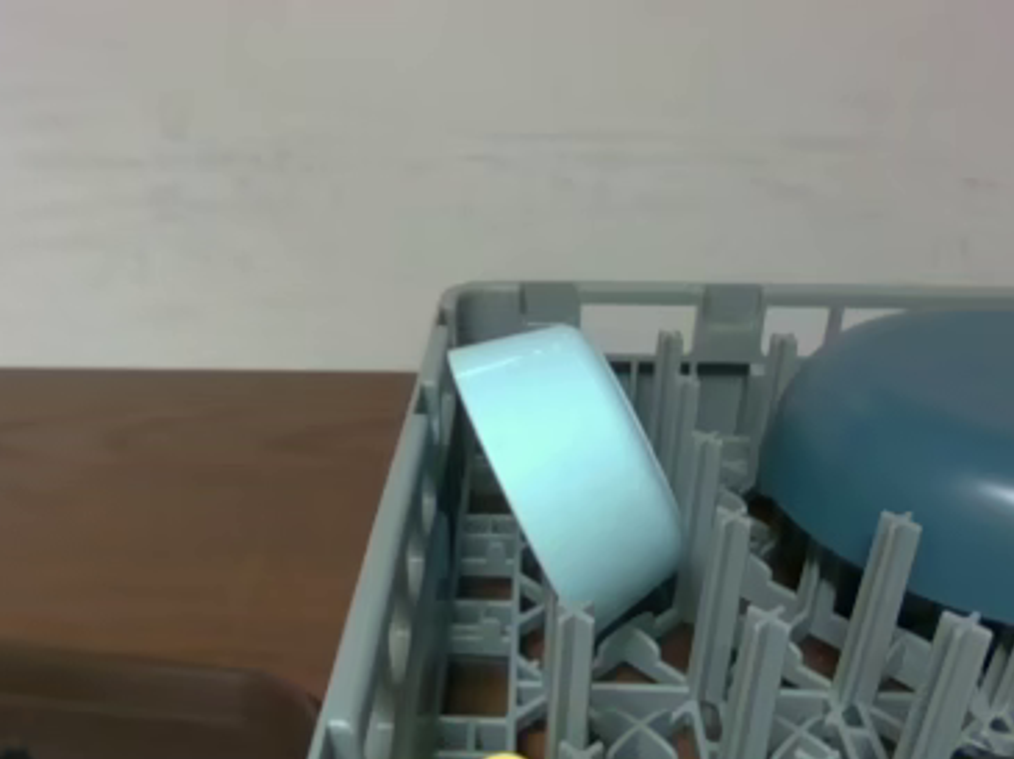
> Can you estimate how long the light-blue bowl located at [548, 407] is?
9.9 cm
